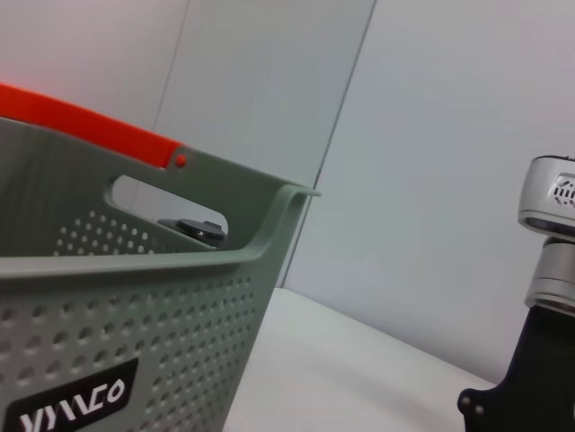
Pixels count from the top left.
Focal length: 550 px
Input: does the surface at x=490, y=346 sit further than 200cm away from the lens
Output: no
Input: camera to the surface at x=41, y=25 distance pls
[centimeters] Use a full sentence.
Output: The distance between the lens and the surface at x=41, y=25 is 41.2cm.
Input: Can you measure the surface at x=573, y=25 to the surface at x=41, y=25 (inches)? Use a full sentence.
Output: Measured point to point, the surface at x=573, y=25 and the surface at x=41, y=25 are 26.4in apart.
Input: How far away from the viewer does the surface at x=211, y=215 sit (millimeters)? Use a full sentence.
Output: Looking through the camera, the surface at x=211, y=215 is about 668mm away.
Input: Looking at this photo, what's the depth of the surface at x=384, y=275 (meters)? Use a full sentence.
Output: The surface at x=384, y=275 lies at roughly 0.838m from the camera.
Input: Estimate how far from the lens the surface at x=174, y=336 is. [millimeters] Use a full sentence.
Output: From the lens, the surface at x=174, y=336 is about 235mm away.
